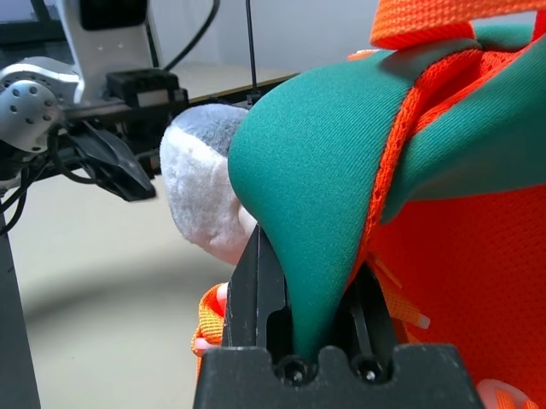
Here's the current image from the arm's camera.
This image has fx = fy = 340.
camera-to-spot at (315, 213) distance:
7.6 centimetres
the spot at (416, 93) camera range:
7.2 centimetres
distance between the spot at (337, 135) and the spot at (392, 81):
1.8 centimetres
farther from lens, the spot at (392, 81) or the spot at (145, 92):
The spot at (145, 92)
